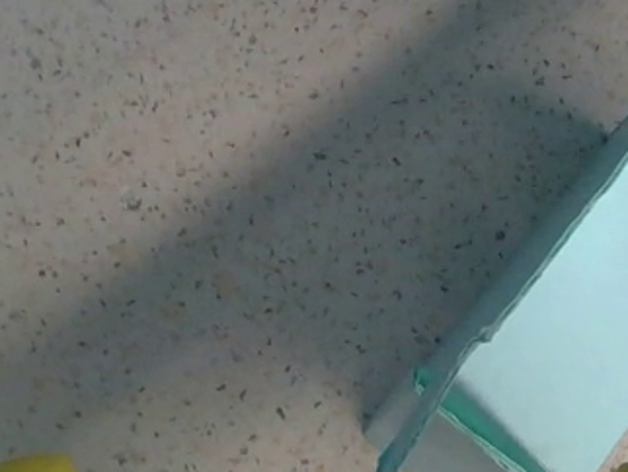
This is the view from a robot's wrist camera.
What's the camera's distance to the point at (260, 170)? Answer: 28.9 centimeters or so.
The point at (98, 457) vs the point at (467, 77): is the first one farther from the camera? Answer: No.
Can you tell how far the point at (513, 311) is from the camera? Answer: Depth: 16.5 centimeters.
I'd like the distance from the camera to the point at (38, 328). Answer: Roughly 26.5 centimeters.
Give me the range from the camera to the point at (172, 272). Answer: Roughly 27.4 centimeters from the viewpoint.
